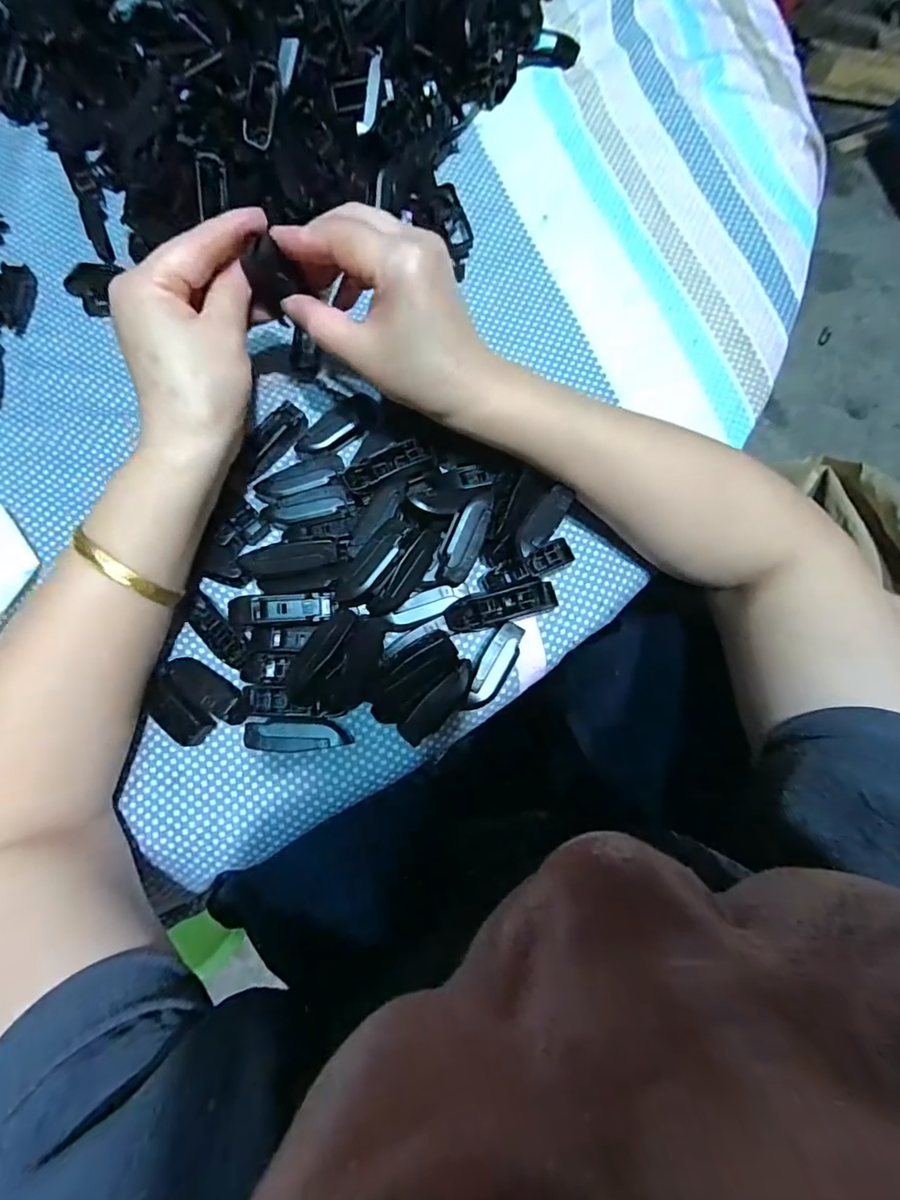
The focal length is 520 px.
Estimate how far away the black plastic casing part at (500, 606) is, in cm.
29.4
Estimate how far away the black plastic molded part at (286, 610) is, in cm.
28.5
